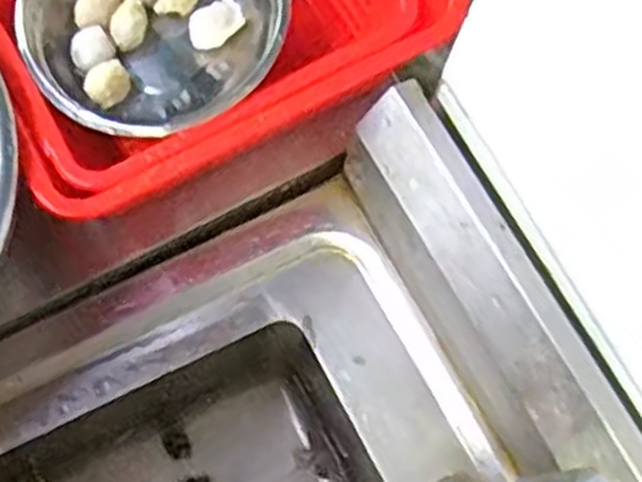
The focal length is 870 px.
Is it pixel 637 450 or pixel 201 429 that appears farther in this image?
pixel 201 429

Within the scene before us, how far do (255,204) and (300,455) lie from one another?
23.9cm

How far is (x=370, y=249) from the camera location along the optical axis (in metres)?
0.661

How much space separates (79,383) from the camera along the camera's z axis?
599mm

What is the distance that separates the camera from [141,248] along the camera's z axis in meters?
0.623

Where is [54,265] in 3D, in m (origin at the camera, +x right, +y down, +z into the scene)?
(-0.190, 0.017, 0.601)

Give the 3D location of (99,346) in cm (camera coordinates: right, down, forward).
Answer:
(-16.1, 7.6, 61.3)

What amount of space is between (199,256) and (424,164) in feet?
0.589

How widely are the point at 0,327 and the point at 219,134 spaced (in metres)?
0.213

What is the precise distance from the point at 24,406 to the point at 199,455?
19.6 cm

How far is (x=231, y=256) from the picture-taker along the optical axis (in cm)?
64.0

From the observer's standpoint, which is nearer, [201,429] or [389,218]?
[389,218]

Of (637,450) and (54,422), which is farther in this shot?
(54,422)

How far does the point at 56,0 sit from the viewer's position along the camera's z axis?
0.612m

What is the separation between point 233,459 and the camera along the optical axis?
0.745 m

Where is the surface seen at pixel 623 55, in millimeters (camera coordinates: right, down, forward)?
(153, -94, 486)

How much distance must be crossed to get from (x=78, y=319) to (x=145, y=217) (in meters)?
0.089

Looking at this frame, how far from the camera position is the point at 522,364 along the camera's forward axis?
52.1 centimetres

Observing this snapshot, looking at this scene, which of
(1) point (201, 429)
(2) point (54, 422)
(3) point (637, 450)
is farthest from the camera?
(1) point (201, 429)

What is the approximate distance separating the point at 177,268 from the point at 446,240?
199mm

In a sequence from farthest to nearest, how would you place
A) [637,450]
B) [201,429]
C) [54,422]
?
[201,429] → [54,422] → [637,450]

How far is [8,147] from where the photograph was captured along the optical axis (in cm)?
52.3

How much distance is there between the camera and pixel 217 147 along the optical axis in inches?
21.41
